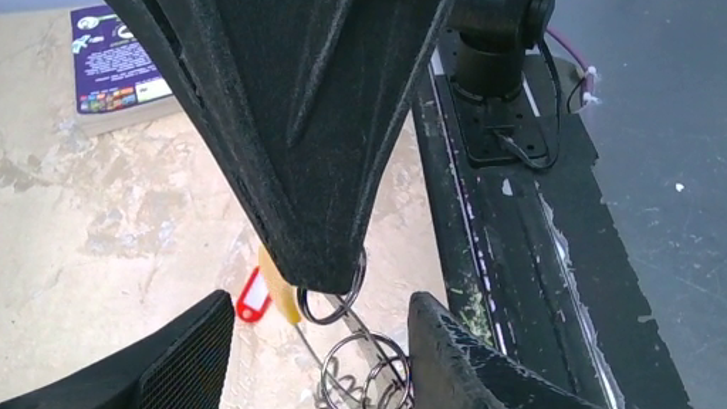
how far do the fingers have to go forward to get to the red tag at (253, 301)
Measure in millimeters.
~150mm

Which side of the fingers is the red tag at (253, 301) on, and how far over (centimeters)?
left: 6.4cm

